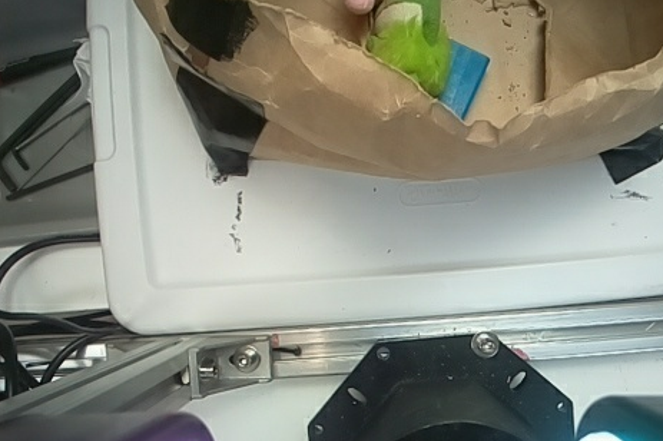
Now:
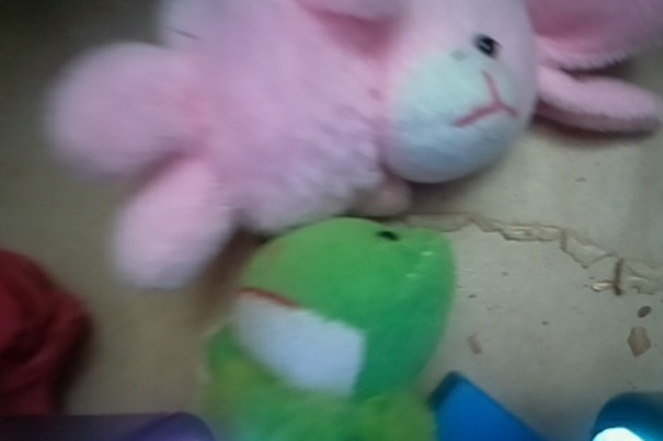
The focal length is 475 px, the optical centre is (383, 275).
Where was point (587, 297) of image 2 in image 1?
[486, 12]
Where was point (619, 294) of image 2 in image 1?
[496, 9]
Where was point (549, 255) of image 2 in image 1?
[468, 2]
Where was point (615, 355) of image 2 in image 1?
[499, 29]
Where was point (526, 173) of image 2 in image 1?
out of view
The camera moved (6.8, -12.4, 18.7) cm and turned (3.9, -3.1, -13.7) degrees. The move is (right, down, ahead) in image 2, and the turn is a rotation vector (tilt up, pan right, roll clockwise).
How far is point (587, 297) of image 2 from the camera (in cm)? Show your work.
In image 1: (486, 12)
Lens distortion: too large to triangulate
Depth by eye ≈ 9.8 cm
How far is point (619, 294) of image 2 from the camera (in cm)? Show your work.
In image 1: (496, 9)
Lens distortion: too large to triangulate
Depth by eye ≈ 9.8 cm
